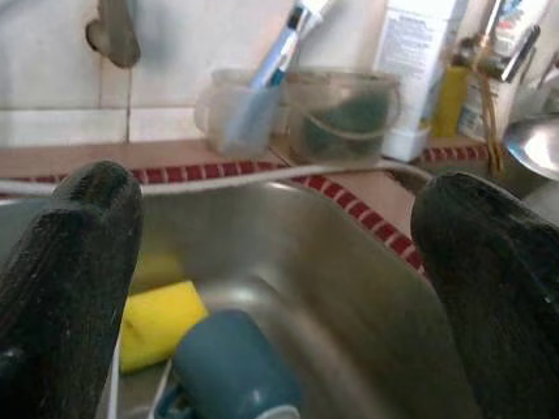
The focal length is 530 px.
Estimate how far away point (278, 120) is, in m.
0.546
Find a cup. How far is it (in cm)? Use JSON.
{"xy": [239, 390], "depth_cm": 39.6}
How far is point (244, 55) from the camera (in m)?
0.566
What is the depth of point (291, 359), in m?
0.502
